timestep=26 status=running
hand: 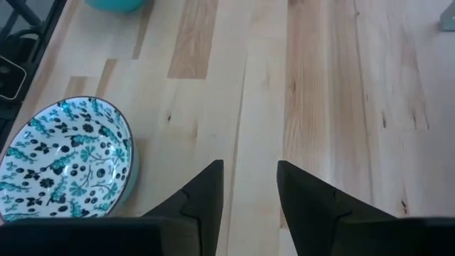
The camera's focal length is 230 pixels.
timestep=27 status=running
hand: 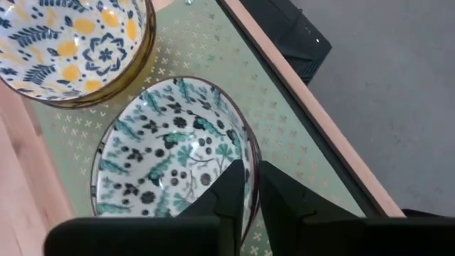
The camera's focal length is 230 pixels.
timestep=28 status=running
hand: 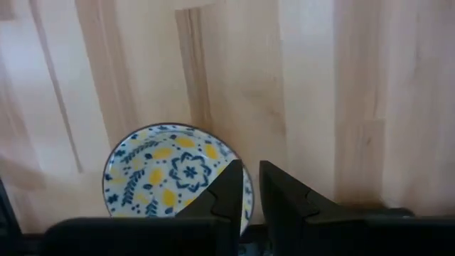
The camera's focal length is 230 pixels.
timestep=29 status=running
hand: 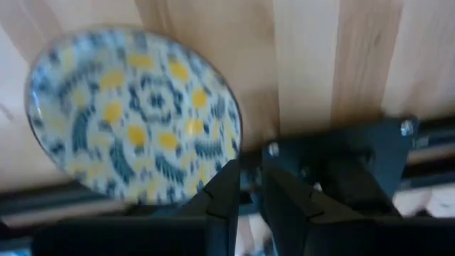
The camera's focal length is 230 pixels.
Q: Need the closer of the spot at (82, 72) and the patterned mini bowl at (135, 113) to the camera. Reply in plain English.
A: In the depth comparison of the spot at (82, 72) and the patterned mini bowl at (135, 113), the closer one is the spot at (82, 72).
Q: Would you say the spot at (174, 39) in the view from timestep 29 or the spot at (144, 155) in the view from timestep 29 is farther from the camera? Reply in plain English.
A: When the spot at (174, 39) in the view from timestep 29 and the spot at (144, 155) in the view from timestep 29 are compared by camera distance, the farther is the spot at (144, 155) in the view from timestep 29.
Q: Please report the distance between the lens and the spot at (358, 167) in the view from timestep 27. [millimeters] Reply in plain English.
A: In camera coordinates, the spot at (358, 167) in the view from timestep 27 has a depth of 301 mm.
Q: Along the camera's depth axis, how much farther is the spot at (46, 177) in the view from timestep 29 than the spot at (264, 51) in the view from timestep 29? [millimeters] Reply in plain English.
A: Taking the spot at (264, 51) in the view from timestep 29 as the reference, the spot at (46, 177) in the view from timestep 29 is farther away by 57 mm.
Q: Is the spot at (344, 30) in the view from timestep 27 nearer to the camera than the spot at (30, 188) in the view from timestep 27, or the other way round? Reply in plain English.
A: Depth-wise, of the spot at (30, 188) in the view from timestep 27 and the spot at (344, 30) in the view from timestep 27, the nearer is the spot at (30, 188) in the view from timestep 27.
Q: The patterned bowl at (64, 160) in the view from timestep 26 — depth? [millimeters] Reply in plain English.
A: The patterned bowl at (64, 160) in the view from timestep 26 has a depth from the camera of 229 mm.
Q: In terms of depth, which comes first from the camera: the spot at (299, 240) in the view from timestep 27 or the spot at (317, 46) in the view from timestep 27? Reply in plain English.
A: The nearer to the camera, of the spot at (299, 240) in the view from timestep 27 and the spot at (317, 46) in the view from timestep 27, is the spot at (299, 240) in the view from timestep 27.
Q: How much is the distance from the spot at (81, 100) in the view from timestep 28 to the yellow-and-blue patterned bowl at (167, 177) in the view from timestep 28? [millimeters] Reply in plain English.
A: The 3D distance between the spot at (81, 100) in the view from timestep 28 and the yellow-and-blue patterned bowl at (167, 177) in the view from timestep 28 comes to 114 mm.
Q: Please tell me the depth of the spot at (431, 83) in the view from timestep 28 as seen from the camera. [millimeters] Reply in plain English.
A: Looking through the camera, the spot at (431, 83) in the view from timestep 28 is about 191 mm away.
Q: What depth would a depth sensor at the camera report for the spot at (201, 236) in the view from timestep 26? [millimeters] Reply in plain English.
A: The depth at the spot at (201, 236) in the view from timestep 26 is 61 mm.
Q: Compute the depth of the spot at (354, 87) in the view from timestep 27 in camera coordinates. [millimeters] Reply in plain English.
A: From where the picture was taken, the spot at (354, 87) in the view from timestep 27 is about 1008 mm away.
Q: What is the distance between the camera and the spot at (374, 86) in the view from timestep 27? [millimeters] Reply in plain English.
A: From where the picture was taken, the spot at (374, 86) in the view from timestep 27 is about 1003 mm away.
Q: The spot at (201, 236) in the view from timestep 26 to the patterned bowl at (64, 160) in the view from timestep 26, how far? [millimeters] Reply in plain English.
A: The spot at (201, 236) in the view from timestep 26 and the patterned bowl at (64, 160) in the view from timestep 26 sit about 230 mm from each other.
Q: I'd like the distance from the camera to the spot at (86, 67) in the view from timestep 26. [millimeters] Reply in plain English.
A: The photo places the spot at (86, 67) in the view from timestep 26 at a depth of 290 mm.
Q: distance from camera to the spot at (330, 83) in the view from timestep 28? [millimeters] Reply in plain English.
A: Looking through the camera, the spot at (330, 83) in the view from timestep 28 is about 199 mm away.
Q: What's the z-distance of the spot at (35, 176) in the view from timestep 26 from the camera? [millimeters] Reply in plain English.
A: From where the picture was taken, the spot at (35, 176) in the view from timestep 26 is about 210 mm away.
